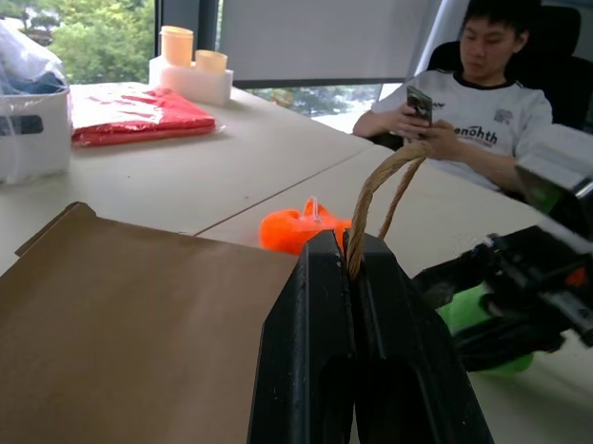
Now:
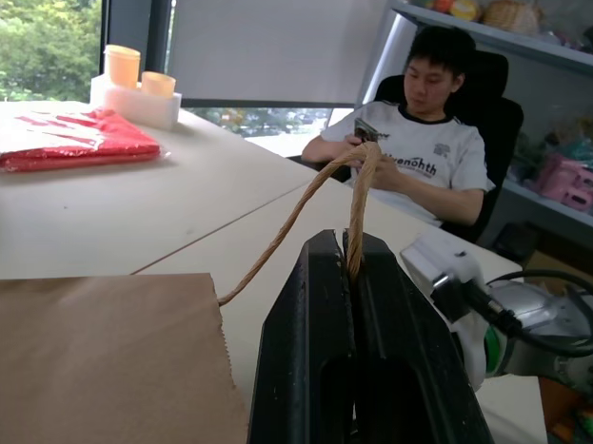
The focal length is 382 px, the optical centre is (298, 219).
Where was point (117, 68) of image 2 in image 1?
[172, 48]
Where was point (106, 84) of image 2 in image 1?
[162, 64]
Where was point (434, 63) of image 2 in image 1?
[494, 21]
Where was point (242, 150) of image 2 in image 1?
[293, 123]
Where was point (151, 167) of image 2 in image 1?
[208, 140]
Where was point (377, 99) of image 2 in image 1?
[430, 68]
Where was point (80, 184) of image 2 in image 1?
[144, 156]
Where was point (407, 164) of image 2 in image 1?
[465, 133]
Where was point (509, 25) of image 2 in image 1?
out of view
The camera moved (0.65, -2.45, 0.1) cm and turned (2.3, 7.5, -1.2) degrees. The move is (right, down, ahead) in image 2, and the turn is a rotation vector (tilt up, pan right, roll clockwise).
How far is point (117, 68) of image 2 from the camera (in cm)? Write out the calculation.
Match in image 1: (172, 48)
Lens distortion: small
Corrected for the turn = (172, 48) rotated by (-2.3, -7.5, 1.2) degrees = (120, 54)
Shift in y = 54 - 68 = -14 px
Pixels from centre = 54 - 219 = -165 px
Depth = (focal length * move down - pixels from centre * move ahead) / shift = (382 * (-2.45) - (-165) * 0.1) / (-14) = (-935.9 - (-16.5)) / (-14) = -919.4 / (-14) = 65.7 cm
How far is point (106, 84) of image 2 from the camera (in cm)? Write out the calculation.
Match in image 1: (162, 64)
Lens distortion: small
Corrected for the turn = (162, 64) rotated by (-2.3, -7.5, 1.2) degrees = (109, 70)
Shift in y = 70 - 84 = -14 px
Pixels from centre = 70 - 219 = -149 px
Depth = (focal length * move down - pixels from centre * move ahead) / shift = (382 * (-2.45) - (-149) * 0.1) / (-14) = (-935.9 - (-14.9)) / (-14) = -921 / (-14) = 65.8 cm
